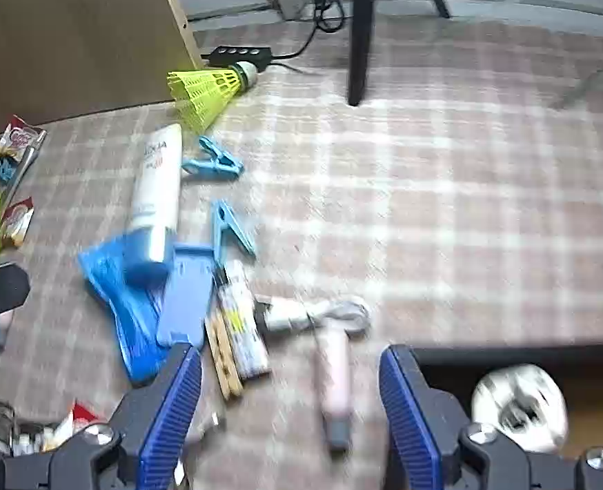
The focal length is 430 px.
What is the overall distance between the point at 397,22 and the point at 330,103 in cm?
13.0

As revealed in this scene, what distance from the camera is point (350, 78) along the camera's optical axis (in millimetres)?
341

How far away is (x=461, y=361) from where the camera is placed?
0.215 m

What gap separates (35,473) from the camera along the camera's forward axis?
64 mm

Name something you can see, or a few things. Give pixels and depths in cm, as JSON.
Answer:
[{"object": "crumpled blue plastic bag", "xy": [123, 306], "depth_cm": 29.7}, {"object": "white bottle", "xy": [154, 195], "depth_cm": 32.6}, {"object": "tape roll", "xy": [519, 395], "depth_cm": 20.2}, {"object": "blue card holder", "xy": [185, 297], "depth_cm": 30.5}, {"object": "pink tube", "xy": [332, 375], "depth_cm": 25.7}, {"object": "yellow shuttlecock", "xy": [205, 89], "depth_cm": 34.7}]

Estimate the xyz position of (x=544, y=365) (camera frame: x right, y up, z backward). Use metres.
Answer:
(0.137, -0.068, -0.205)

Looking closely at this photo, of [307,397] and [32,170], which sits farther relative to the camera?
[32,170]

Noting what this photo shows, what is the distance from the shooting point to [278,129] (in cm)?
36.1

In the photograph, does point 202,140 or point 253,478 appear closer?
point 253,478

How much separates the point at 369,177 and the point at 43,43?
0.363 meters

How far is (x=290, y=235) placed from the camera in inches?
12.50

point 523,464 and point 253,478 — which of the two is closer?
point 523,464

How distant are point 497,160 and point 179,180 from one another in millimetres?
259

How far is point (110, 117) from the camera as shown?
1.388ft

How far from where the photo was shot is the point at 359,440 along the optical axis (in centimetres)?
25.0

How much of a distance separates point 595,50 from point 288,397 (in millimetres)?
436

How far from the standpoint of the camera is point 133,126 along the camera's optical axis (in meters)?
0.407

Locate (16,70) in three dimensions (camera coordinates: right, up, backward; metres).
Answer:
(-0.332, 0.204, -0.384)
